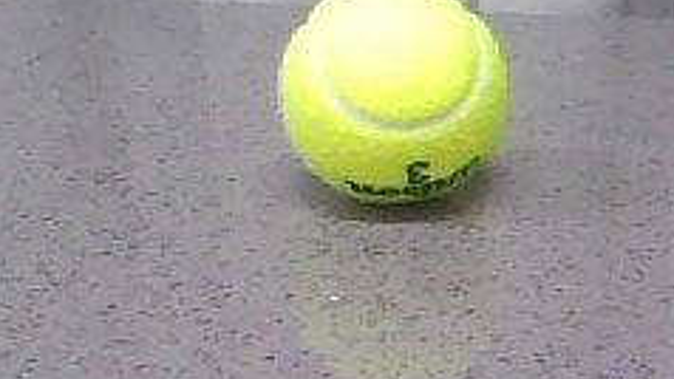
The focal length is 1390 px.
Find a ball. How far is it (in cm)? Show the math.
Pixel: (392, 83)
Edge pixels: (278, 90), (505, 90)
Size in pixels = 505 − 278 = 227 px
Real size ≈ 6.2 cm
Depth = focal length × real size / size in pixels = 1390 × 6.2 / 227 = 38.0 cm
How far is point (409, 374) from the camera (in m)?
0.312
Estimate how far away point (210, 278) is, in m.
0.356
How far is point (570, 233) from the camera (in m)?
0.392
